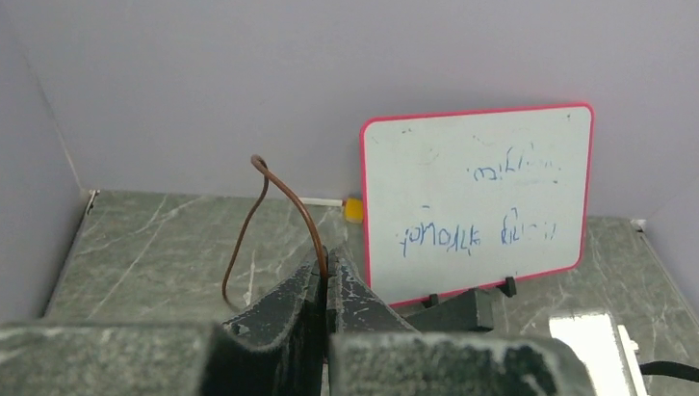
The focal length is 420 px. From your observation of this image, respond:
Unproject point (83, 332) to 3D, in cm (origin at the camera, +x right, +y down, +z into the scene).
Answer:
(-2.2, 1.1, 3.4)

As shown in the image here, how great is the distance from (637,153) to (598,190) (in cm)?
10.5

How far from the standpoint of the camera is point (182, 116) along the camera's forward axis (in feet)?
2.131

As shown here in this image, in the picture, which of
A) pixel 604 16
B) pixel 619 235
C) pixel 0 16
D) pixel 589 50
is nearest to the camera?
pixel 0 16

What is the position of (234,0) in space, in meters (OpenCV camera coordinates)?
(-0.146, -0.250, 0.525)

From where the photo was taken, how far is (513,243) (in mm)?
711

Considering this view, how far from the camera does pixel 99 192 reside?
2.415 feet

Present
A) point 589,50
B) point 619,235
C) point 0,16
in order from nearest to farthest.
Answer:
point 0,16 < point 589,50 < point 619,235

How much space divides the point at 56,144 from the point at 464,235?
2.191 feet

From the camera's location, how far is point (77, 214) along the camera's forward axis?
0.704 meters

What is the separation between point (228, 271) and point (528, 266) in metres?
0.515

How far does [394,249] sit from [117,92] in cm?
47.6

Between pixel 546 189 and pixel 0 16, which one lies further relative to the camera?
pixel 546 189

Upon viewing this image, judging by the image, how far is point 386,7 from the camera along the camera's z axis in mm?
547

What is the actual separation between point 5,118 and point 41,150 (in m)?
0.094

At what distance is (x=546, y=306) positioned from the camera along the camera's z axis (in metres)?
0.746

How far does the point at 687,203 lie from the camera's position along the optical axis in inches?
34.04

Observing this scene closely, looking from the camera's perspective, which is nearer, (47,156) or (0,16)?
(0,16)

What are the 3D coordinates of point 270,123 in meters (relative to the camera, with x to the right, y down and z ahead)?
(-0.128, -0.120, 0.672)

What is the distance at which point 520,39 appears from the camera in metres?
0.594

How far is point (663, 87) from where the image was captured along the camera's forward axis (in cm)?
67.6

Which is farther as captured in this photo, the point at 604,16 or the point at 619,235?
the point at 619,235

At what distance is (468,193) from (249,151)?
14.59 inches
